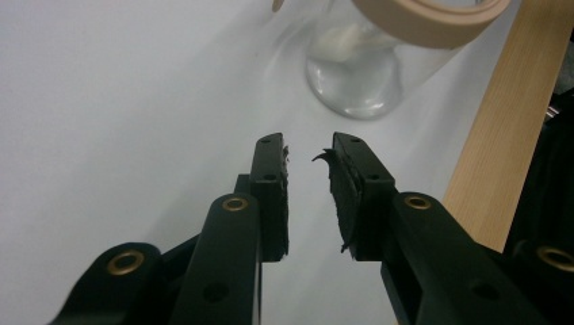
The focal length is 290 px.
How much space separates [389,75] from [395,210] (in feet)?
0.592

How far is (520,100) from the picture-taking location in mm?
257

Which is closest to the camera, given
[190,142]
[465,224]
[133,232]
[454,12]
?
[454,12]

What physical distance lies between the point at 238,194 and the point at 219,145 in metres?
0.110

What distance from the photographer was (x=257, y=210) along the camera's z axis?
0.242ft

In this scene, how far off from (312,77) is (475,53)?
0.159m

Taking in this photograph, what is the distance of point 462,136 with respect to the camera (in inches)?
8.78

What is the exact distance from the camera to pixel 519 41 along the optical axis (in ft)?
0.912

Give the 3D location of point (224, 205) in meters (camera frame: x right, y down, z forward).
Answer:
(-0.016, 0.011, 0.075)

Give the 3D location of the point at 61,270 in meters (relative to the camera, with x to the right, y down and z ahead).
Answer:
(-0.114, 0.054, 0.147)

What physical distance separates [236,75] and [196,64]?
27mm

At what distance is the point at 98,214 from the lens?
15.9 centimetres

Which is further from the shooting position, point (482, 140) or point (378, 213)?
point (482, 140)

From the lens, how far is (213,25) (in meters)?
0.214

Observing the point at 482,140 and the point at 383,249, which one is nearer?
the point at 383,249

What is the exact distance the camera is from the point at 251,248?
0.061 meters

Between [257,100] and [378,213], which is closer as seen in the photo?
[378,213]

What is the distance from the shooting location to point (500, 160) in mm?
237

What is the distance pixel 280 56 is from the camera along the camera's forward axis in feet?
0.708

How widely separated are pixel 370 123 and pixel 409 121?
0.107ft

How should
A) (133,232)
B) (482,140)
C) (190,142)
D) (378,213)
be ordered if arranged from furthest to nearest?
1. (482,140)
2. (190,142)
3. (133,232)
4. (378,213)

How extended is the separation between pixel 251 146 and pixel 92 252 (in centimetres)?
10.4

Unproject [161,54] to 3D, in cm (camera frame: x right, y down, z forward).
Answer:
(-8.5, -7.3, 19.8)
